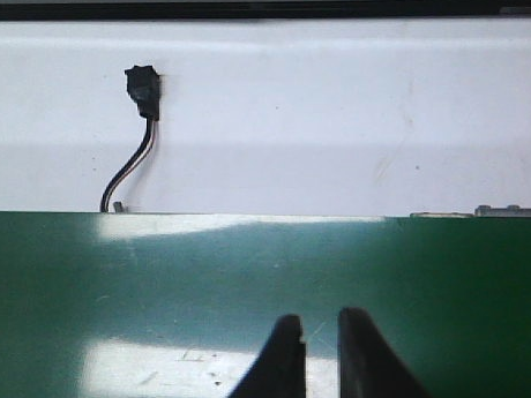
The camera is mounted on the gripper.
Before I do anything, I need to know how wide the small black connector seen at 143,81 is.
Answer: 2.1 cm
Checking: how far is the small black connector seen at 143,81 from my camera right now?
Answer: 40.4 cm
